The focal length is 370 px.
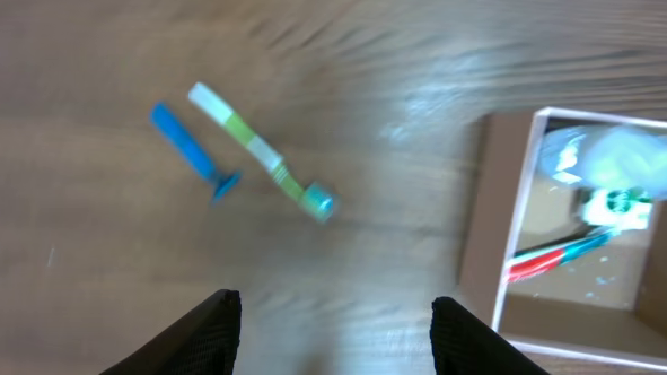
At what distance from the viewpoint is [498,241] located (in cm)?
29.6

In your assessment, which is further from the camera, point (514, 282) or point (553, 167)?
point (514, 282)

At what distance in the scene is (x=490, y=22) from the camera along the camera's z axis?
348mm

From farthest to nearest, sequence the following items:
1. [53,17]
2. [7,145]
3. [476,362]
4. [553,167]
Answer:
[7,145] > [53,17] > [553,167] > [476,362]

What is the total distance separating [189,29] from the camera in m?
0.366

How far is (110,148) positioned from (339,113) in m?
0.249

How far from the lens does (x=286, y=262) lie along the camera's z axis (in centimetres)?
40.0

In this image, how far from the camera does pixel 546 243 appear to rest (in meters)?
0.377

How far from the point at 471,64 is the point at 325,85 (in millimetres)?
144

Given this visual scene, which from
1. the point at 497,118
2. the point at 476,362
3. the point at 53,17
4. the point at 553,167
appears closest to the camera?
the point at 476,362

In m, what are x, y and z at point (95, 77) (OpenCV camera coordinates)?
(-0.250, -0.116, 0.380)

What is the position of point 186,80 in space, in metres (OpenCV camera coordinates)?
(-0.151, -0.110, 0.374)

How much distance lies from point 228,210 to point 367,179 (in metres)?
0.152

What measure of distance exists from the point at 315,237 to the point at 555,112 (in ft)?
0.812

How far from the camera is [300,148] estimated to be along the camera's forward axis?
0.378 meters

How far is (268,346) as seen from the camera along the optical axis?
418 mm

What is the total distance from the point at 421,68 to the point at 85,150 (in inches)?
14.39

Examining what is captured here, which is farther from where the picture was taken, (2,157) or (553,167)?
(2,157)

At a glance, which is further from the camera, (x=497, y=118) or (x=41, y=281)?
(x=41, y=281)

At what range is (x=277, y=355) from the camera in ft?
1.374

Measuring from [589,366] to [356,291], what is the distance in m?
0.267

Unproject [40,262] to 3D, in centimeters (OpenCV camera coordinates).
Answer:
(-33.7, 8.6, 41.8)

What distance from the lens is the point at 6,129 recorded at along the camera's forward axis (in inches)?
15.55
